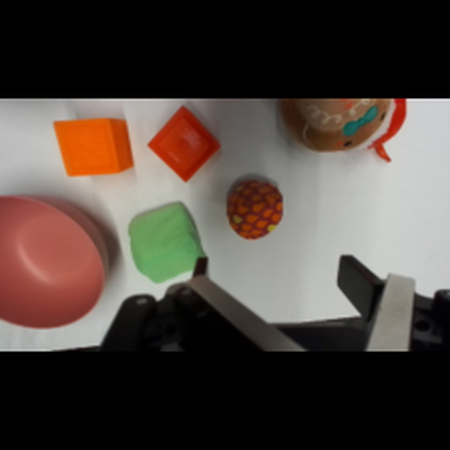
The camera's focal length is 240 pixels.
After a horizontal flip of the picture, which one should I tell a viewer is the rightmost, the red ball or the green block at column 165, row 242?
[a] the green block [b] the red ball

a

If the camera pans right, will the pink bowl at column 45, row 262 drift toward the middle of the frame?
[a] yes [b] no

b

Explaining to a person looking back at the camera: is the red ball on their left or right relative to the green block at column 165, row 242?
[a] right [b] left

b

From the viewpoint of someone looking out from the camera, is the pink bowl at column 45, row 262 on their left or right?
[a] right [b] left

b

